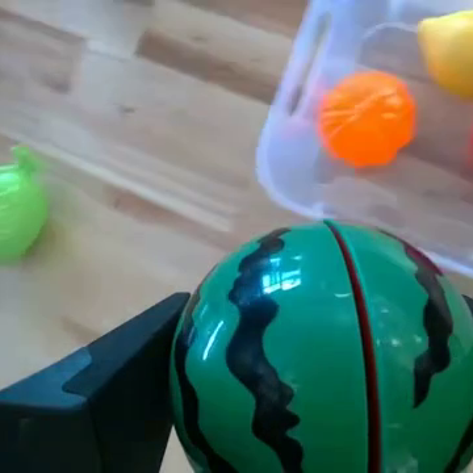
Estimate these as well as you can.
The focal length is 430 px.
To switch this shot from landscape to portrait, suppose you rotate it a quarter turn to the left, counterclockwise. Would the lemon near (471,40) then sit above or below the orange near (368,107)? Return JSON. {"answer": "above"}
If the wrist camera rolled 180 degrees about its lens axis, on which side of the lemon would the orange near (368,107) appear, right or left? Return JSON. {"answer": "right"}
